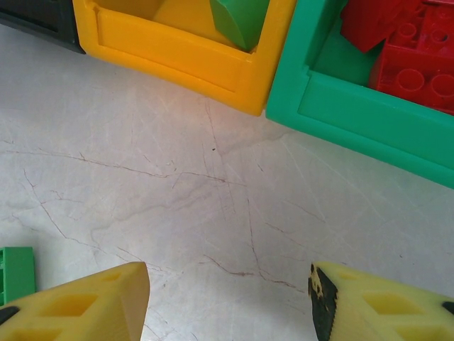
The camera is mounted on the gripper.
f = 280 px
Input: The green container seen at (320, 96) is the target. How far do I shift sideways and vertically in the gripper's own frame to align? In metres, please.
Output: right: 0.042 m and up: 0.047 m
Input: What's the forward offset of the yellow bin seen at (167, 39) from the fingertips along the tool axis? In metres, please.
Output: 0.094 m
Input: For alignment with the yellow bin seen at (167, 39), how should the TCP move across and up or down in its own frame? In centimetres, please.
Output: left: 3.1 cm and up: 7.0 cm
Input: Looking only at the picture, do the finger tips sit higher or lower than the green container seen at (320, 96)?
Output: lower
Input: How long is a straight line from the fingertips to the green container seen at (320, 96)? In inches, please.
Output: 3.5 in
